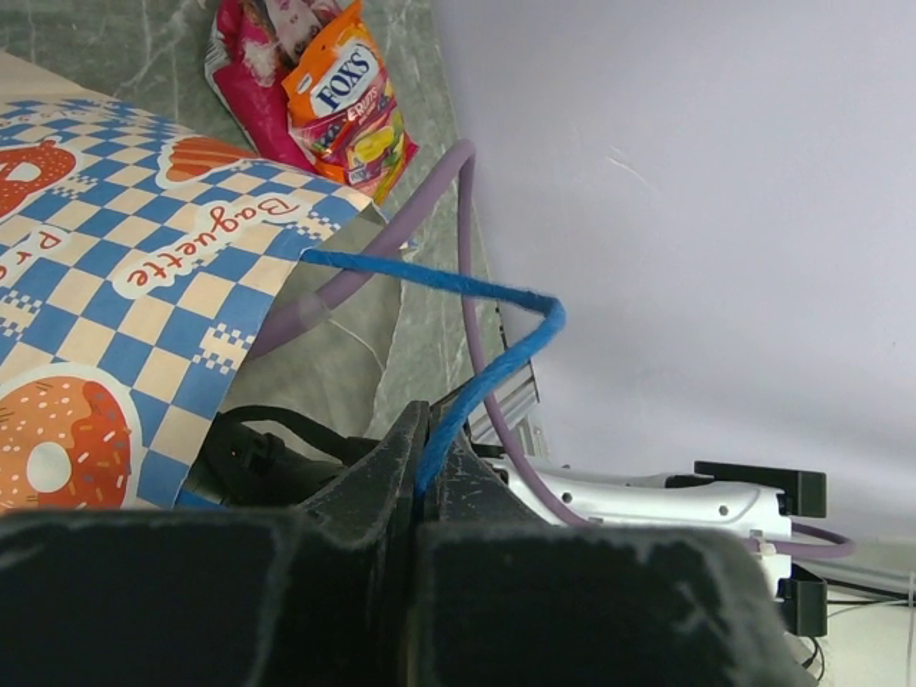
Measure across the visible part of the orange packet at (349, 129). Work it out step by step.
True span ≈ 15.8 cm
Opposite edges: (314, 38), (378, 202)
Span in pixels = √((378 − 314)² + (202 − 38)²) = 176 px
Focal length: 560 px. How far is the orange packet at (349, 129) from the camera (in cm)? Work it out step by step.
Depth = focal length × true span ÷ span in pixels = 560 × 15.8 ÷ 176 = 50.3 cm
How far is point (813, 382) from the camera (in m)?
0.68
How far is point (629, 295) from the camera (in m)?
0.77
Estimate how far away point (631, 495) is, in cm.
31.1
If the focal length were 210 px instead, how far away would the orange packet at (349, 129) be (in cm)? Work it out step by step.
Depth = focal length × true span ÷ span in pixels = 210 × 15.8 ÷ 176 = 18.9 cm
